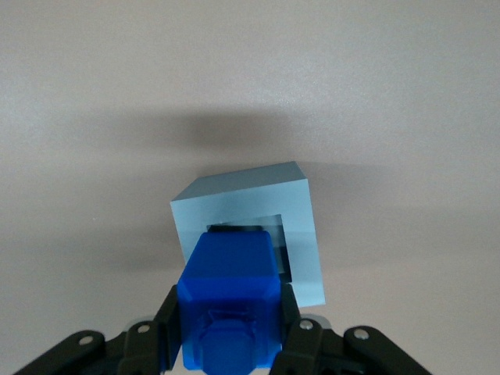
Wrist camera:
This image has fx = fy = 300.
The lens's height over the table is 269 millimetres.
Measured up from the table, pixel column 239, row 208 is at 81 millimetres.
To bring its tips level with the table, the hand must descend 128 millimetres.
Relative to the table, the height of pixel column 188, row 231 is 81 millimetres.
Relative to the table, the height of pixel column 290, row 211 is 80 millimetres.
